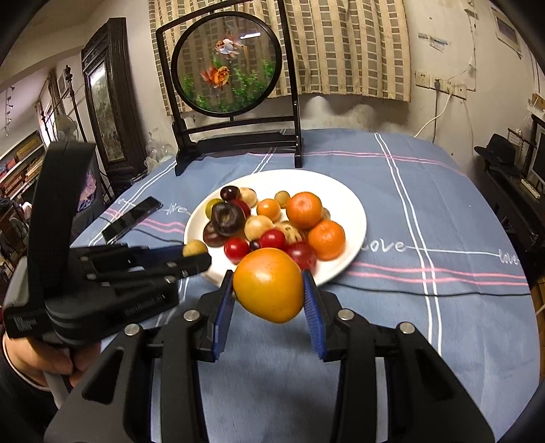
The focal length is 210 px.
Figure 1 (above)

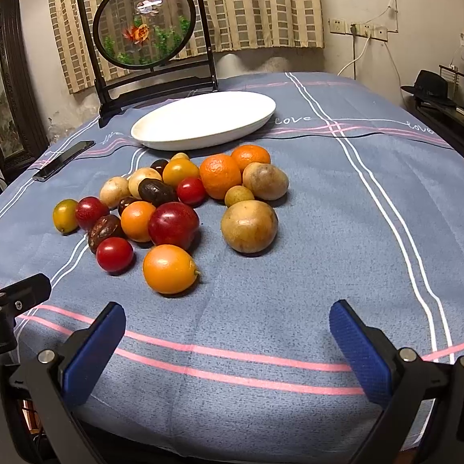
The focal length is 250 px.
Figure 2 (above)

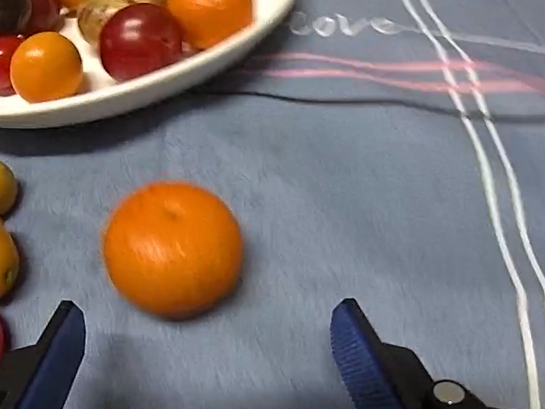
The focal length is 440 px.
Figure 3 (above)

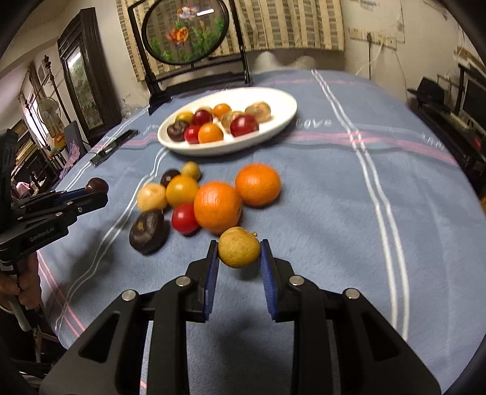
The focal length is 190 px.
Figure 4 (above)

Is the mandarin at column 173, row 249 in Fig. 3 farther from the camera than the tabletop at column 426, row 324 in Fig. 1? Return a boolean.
False
